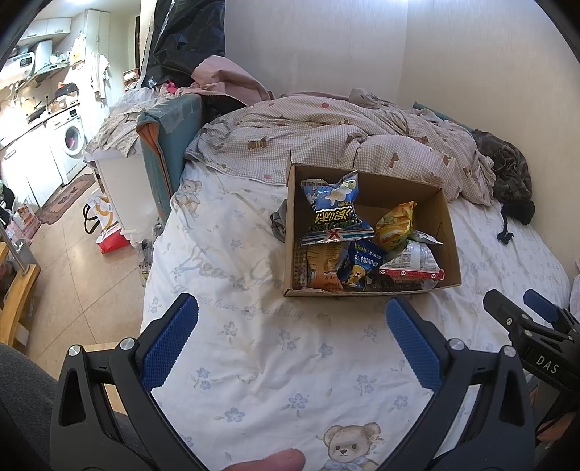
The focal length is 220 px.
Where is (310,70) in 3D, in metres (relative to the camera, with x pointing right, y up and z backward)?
(0.140, 1.201, -1.340)

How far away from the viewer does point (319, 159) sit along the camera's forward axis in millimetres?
609

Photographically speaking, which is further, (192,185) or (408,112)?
(408,112)

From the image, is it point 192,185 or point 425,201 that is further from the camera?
point 192,185

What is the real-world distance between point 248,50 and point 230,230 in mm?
1499

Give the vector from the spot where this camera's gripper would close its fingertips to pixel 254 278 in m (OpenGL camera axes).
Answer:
(-0.059, -0.041, -0.223)

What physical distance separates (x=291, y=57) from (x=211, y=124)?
38.46 inches

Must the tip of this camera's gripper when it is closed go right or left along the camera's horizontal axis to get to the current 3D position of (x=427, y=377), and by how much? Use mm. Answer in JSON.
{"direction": "right", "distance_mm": 51}

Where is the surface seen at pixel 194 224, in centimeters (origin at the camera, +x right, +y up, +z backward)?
(-20.3, 1.7, -43.9)

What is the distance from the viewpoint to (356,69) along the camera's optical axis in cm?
134.5

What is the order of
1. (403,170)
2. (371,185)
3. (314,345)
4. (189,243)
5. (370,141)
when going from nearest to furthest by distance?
(314,345) < (371,185) < (189,243) < (403,170) < (370,141)

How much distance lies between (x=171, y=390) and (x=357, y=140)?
2.399ft

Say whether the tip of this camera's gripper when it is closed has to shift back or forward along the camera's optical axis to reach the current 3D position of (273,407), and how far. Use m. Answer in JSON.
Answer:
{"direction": "forward", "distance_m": 0.076}

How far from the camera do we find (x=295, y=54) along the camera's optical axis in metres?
1.24

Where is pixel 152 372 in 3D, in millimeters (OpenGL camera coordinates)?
(-51, -52, -58)

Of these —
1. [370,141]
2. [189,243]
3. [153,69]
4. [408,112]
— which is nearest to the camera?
[189,243]

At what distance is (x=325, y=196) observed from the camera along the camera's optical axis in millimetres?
304

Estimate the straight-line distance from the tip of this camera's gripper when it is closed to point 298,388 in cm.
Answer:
18.9

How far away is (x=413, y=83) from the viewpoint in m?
1.29

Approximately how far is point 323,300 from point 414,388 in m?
0.20

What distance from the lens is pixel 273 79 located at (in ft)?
4.47

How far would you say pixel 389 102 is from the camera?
3.940 ft

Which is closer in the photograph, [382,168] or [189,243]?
[189,243]

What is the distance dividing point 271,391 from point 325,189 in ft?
0.92

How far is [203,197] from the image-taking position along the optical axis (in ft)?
1.69

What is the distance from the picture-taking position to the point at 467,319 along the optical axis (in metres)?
0.29

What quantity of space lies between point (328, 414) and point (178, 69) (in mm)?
1182
